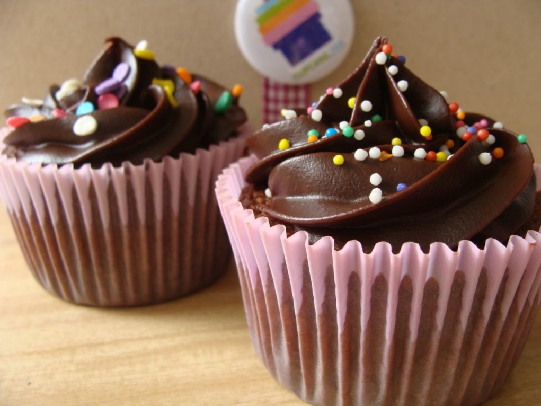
The camera is separated from the swirled chocolate frosting at (392, 165) by 166 mm.
The camera is separated from the checkered ribbon at (282, 99) by 246 mm.
The camera is separated from the point at (179, 51) by 243 mm.
The camera is separated from the point at (347, 261) by 156 mm.
The camera is separated from the point at (194, 185) by 202 mm.
The camera is separated from the point at (27, 174) by 192 mm.
distance from the swirled chocolate frosting at (392, 165) to the point at (27, 174) is roughly 89 mm
